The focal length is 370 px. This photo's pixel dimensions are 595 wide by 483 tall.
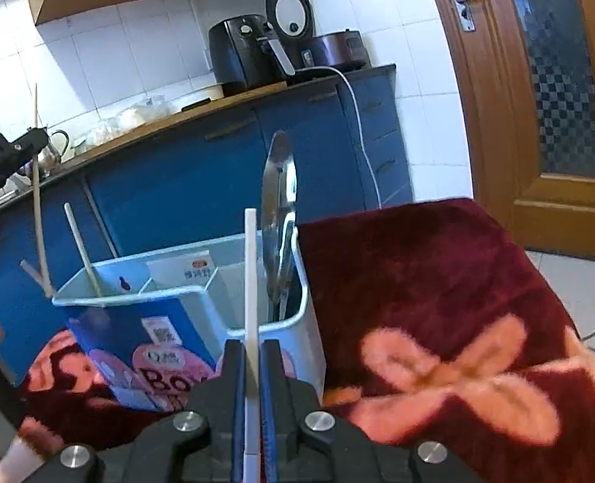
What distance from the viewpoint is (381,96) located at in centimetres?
134.1

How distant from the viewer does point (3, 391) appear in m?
0.14

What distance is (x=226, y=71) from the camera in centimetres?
115.8

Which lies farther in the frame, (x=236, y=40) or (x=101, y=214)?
(x=236, y=40)

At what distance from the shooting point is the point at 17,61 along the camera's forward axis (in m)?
0.80

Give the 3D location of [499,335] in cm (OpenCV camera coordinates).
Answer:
(16.5, 7.2, 25.6)

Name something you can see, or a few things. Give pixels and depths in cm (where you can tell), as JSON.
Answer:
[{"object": "air fryer", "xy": [242, 52], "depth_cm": 108.4}, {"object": "light-blue utensil holder", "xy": [134, 297], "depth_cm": 20.4}, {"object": "white chopstick", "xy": [251, 273]}, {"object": "wooden door", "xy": [546, 22]}, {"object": "dark red floral blanket", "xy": [457, 321], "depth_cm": 27.9}, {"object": "blue kitchen counter", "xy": [188, 178], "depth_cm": 78.4}]

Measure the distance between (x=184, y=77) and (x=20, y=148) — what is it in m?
1.23

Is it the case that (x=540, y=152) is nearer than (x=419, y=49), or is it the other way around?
(x=540, y=152)

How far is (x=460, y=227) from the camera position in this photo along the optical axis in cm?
40.7

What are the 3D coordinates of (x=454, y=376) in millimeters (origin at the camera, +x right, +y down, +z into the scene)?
(123, 100, 248)

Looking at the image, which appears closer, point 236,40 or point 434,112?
point 236,40

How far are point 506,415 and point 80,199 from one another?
2.364 ft

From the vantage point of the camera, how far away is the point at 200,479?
0.06 metres

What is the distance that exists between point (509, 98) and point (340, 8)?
0.78 metres

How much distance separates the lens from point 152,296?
20.0 centimetres

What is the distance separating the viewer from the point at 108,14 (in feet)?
3.27

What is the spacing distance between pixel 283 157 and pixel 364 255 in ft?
0.70
